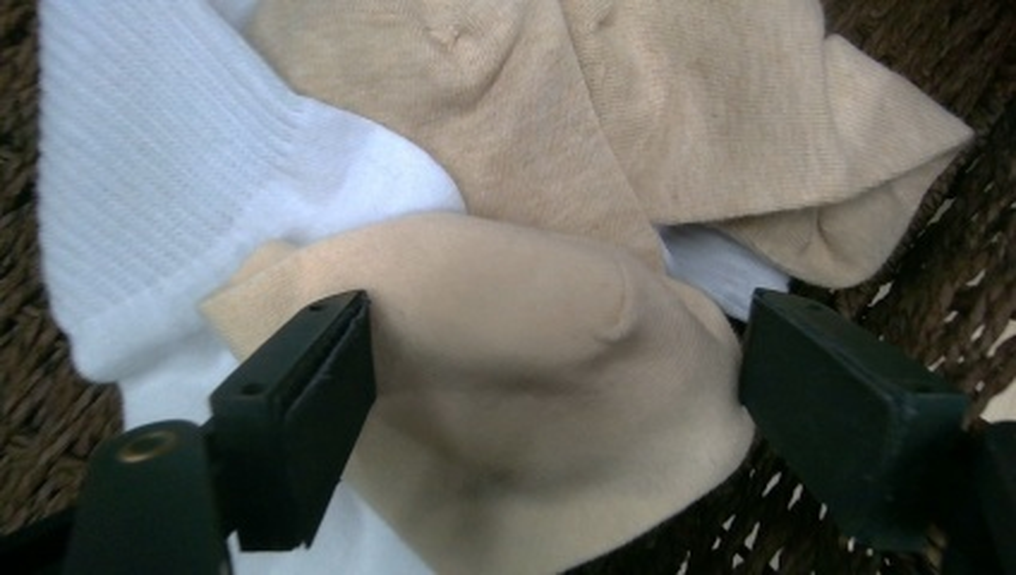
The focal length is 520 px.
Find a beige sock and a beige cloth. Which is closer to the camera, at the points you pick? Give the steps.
Beige sock: pixel (559, 425), depth ≈ 9.6 cm
Beige cloth: pixel (753, 120), depth ≈ 12.0 cm
Compare the depths: 9.6 < 12.0
Answer: beige sock
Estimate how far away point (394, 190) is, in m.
0.11
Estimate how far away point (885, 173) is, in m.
0.12
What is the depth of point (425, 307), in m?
0.09
